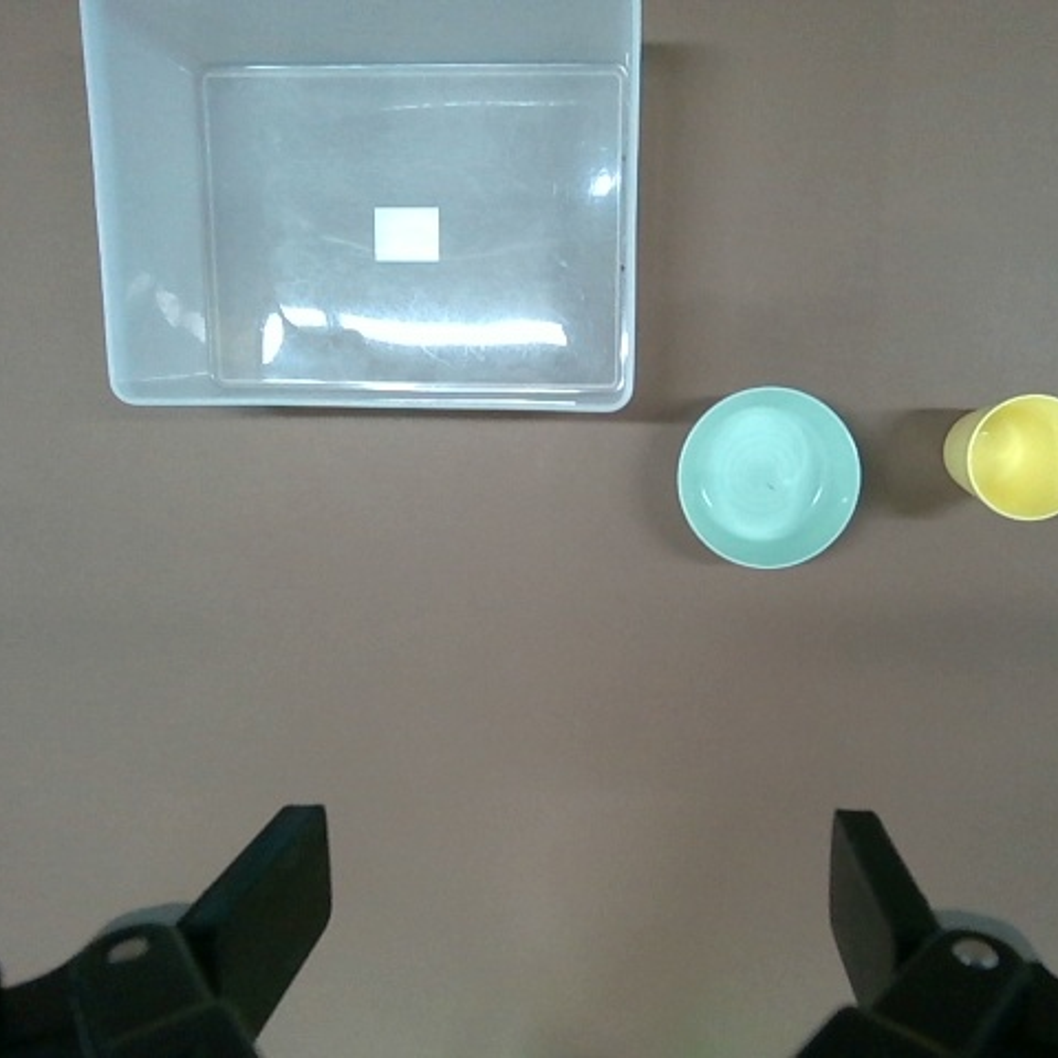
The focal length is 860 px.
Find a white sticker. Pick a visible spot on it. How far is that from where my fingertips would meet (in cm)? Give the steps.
Where the fingertips would meet: at (579, 861), depth ≈ 16.4 cm
White sticker: at (408, 230), depth ≈ 59.1 cm
Ahead = object depth - fingertip depth = 59.1 - 16.4 = 42.7 cm
Right of the fingertips ≈ -14.5 cm
Down from the fingertips ≈ -27.6 cm
Straight-line distance = sqrt(ahead^2 + right^2 + down^2) = sqrt(42.7^2 + (-14.5)^2 + (-27.6)^2) = 52.9 cm
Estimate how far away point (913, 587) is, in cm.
61.4
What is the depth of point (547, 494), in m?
0.617
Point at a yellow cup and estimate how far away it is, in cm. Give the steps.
Position in the image: (1019, 452)
Opposite edges: (1020, 397), (1020, 519)
Apparent size = 519 - 397 = 122 px
Real size ≈ 7.6 cm
Depth = focal length * real size / apparent size = 860 * 7.6 / 122 = 53.6 cm
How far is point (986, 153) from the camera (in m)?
0.565
